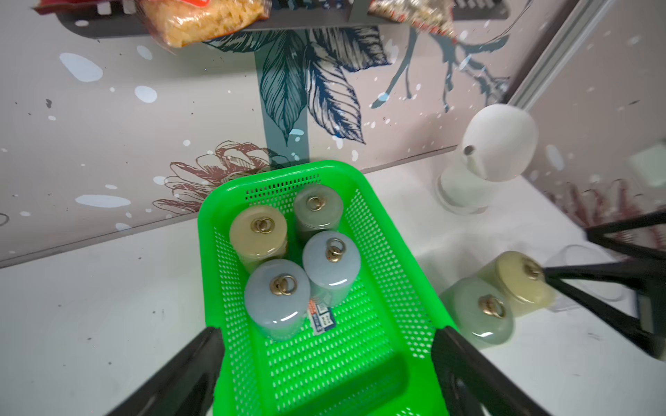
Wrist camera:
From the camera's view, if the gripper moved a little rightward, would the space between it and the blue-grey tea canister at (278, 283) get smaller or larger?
larger
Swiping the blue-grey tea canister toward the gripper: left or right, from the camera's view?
right
